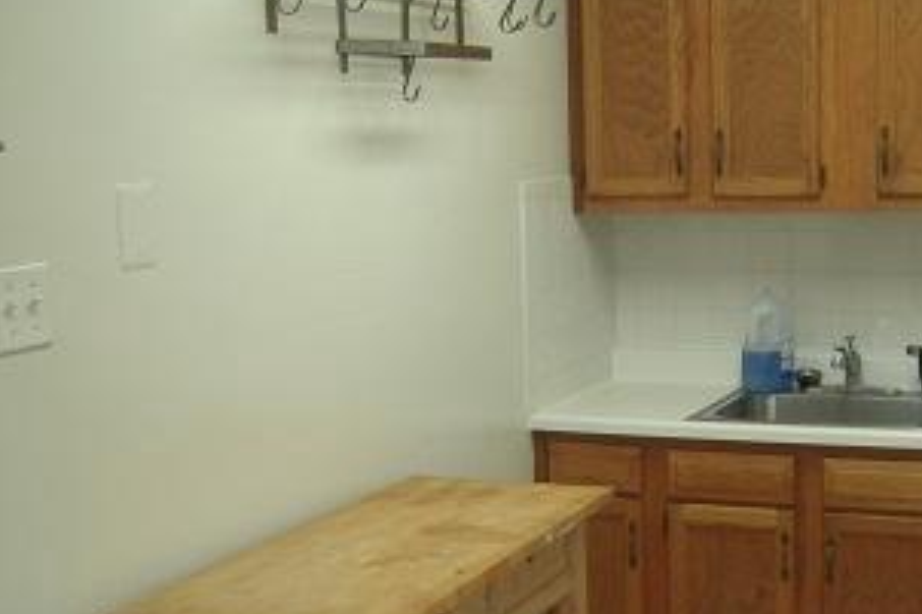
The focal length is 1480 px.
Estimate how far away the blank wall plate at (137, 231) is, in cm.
220.6
